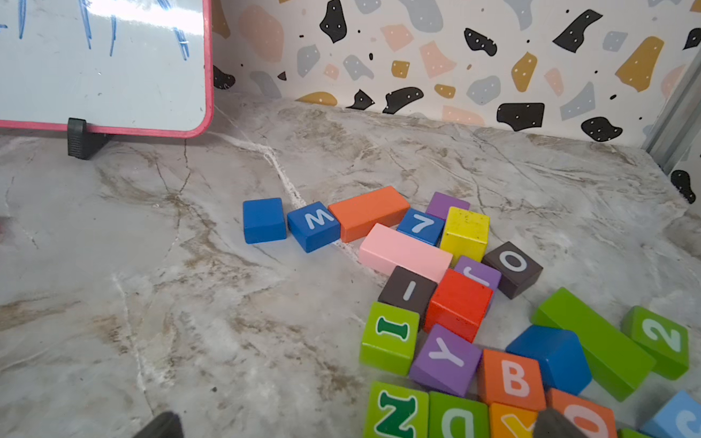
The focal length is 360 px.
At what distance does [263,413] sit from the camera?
7.13 inches

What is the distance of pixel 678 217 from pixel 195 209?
42.0cm

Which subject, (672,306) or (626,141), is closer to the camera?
(672,306)

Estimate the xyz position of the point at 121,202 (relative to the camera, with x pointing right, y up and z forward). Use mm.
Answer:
(-182, 12, 292)

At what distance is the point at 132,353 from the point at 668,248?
391 millimetres

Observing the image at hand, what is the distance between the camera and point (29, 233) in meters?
0.264

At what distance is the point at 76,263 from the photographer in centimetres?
24.6

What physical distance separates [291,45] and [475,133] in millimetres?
245

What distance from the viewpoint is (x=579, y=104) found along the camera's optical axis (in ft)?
1.409

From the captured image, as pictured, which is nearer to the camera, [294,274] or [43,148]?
[294,274]

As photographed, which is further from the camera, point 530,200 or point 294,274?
point 530,200

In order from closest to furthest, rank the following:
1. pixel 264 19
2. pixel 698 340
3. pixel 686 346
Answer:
pixel 686 346 < pixel 698 340 < pixel 264 19

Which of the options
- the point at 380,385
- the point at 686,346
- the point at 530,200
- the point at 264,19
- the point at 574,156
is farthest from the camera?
the point at 264,19

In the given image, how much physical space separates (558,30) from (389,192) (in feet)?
0.911

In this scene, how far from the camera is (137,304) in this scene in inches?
8.83

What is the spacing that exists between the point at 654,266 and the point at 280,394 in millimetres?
288

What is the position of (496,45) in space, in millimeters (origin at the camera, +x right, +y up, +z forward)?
(168, 185, 411)

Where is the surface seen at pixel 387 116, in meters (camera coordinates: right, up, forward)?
(0.045, 0.114, 0.432)

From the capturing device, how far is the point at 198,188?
31.1cm

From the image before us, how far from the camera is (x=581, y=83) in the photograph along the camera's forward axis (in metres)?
0.416

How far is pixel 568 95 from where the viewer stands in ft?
1.399

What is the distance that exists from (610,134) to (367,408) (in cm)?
45.7

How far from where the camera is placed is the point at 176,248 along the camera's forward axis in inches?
10.20
